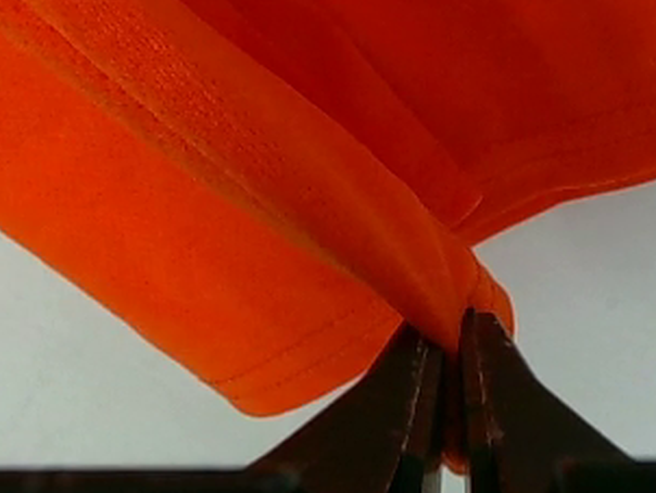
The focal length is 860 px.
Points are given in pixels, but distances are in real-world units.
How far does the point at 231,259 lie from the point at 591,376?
0.384ft

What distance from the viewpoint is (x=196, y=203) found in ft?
0.608

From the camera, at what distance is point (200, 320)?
0.201m

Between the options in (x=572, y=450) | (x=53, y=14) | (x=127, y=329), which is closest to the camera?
(x=572, y=450)

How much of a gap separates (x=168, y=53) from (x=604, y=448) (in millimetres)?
99

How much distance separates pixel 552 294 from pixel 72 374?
12.7 centimetres

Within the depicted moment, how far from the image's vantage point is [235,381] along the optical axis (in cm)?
21.3

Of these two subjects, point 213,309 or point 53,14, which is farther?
point 213,309

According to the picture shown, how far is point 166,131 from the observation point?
0.159 metres

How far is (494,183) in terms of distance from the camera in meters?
0.192

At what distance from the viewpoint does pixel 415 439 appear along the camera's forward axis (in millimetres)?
92

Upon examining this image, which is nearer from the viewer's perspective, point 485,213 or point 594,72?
point 594,72

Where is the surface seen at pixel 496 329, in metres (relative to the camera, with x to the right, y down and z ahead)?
(0.026, 0.013, 0.129)

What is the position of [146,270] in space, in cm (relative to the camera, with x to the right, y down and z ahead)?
(-3.9, 0.5, 19.5)

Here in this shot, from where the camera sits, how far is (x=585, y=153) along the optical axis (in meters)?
0.186

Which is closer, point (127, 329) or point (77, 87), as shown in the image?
point (77, 87)

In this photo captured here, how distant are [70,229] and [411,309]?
88 millimetres

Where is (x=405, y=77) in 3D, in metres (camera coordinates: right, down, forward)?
(0.016, -0.036, 0.180)

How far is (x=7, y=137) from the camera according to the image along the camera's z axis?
17.8cm

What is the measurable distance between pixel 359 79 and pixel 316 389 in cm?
7.8

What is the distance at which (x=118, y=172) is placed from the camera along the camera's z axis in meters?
0.182

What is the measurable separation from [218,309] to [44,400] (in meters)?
0.068

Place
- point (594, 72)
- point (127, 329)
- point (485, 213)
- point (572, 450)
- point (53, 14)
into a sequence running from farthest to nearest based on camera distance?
1. point (127, 329)
2. point (485, 213)
3. point (594, 72)
4. point (53, 14)
5. point (572, 450)
